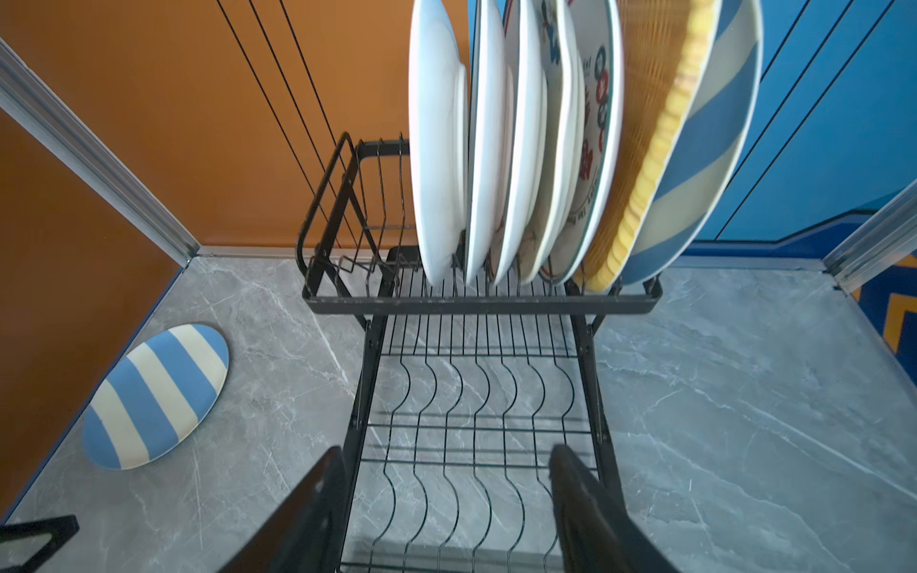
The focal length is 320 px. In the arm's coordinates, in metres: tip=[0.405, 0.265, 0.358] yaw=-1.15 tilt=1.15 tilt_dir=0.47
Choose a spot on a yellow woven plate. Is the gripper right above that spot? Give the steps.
Yellow woven plate: at (670, 28)
Going straight down, the gripper lands at: (483, 534)
Offset right in the picture ≈ 0.109 m
Offset up in the picture ≈ 0.164 m
Picture right, in the arm's axes = (cos(yaw), sin(yaw)) = (cos(-1.15), sin(-1.15)) = (0.408, -0.913)
Picture up, in the arm's axes = (-sin(yaw), cos(yaw)) = (0.913, 0.408)
Move = offset right · picture right + offset up · picture up = 0.109 · (0.408, -0.913) + 0.164 · (0.913, 0.408) = (0.194, -0.033) m
Target = tip + move = (0.405, 0.265) + (0.194, -0.033) = (0.599, 0.232) m
Length of the move = √(0.194² + (-0.033)²) = 0.197 m
Lined up (within 0.02 m)? 0.197 ≥ 0.02, so no
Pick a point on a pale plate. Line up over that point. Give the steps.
Pale plate: at (437, 96)
Going straight down, the gripper lands at: (483, 534)
Offset right in the picture ≈ -0.005 m
Offset up in the picture ≈ 0.161 m
Picture right, in the arm's axes = (cos(yaw), sin(yaw)) = (cos(-1.15), sin(-1.15)) = (0.408, -0.913)
Picture up, in the arm's axes = (-sin(yaw), cos(yaw)) = (0.913, 0.408)
Move = offset right · picture right + offset up · picture up = -0.005 · (0.408, -0.913) + 0.161 · (0.913, 0.408) = (0.145, 0.070) m
Target = tip + move = (0.405, 0.265) + (0.145, 0.070) = (0.550, 0.335) m
Length of the move = √(0.145² + 0.070²) = 0.161 m
Lined up before moving (within 0.02 m)? 0.161 ≥ 0.02, so no
